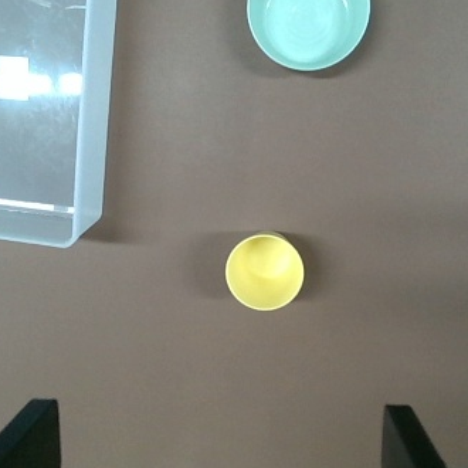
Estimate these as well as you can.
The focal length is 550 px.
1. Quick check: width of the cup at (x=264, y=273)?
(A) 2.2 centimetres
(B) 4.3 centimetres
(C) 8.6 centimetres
(C) 8.6 centimetres
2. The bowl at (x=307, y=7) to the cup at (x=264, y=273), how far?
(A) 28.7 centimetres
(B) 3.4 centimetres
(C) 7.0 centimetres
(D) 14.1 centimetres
(A) 28.7 centimetres
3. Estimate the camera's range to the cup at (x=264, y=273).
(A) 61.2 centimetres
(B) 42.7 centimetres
(A) 61.2 centimetres
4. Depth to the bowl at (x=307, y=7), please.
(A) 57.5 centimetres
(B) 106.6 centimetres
(A) 57.5 centimetres
